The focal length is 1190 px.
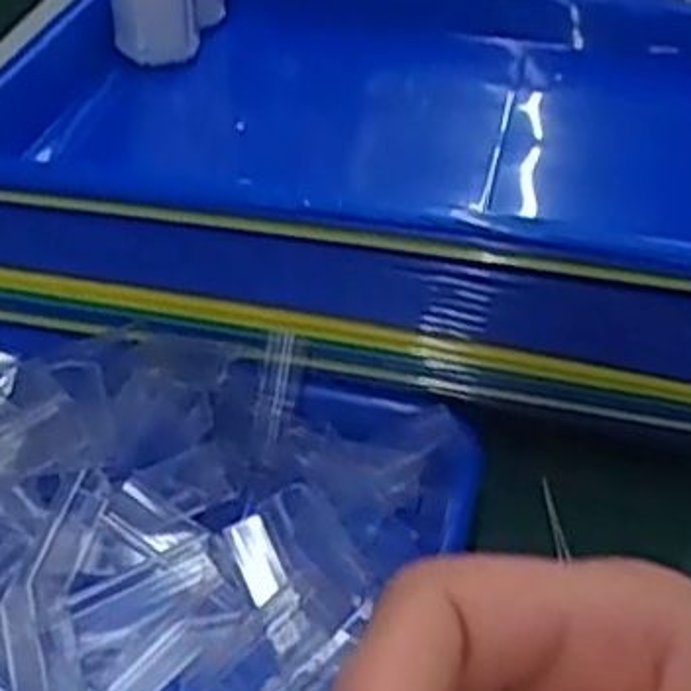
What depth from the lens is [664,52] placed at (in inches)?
22.94

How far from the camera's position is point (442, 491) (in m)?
0.44

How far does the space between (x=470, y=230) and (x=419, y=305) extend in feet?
0.13

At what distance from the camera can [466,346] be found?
1.470 feet

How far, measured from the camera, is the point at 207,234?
0.45 metres

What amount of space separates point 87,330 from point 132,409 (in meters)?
0.05

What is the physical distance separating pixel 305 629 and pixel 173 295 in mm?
152

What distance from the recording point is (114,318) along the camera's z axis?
47.7 cm

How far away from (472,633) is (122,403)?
0.923 feet

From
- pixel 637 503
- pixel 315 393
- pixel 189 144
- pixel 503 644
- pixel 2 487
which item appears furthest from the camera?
pixel 189 144

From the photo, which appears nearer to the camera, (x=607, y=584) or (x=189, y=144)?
(x=607, y=584)

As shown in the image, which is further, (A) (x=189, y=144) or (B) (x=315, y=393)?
(A) (x=189, y=144)

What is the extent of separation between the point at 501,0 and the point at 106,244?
266 mm

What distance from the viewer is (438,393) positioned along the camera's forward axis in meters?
0.46

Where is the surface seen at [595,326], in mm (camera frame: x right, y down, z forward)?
(91, -7, 430)

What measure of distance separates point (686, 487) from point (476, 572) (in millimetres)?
332

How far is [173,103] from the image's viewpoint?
0.61m

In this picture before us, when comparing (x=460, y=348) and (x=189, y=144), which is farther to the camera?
(x=189, y=144)

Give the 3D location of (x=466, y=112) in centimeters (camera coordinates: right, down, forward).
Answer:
(5.8, -11.0, 57.0)

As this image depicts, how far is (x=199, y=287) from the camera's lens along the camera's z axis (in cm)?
46.1

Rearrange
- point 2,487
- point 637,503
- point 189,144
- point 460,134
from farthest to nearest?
point 189,144 → point 460,134 → point 637,503 → point 2,487

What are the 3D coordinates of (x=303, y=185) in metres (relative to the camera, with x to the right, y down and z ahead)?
(-0.021, -0.081, 0.619)

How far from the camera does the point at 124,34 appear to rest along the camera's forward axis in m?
0.58
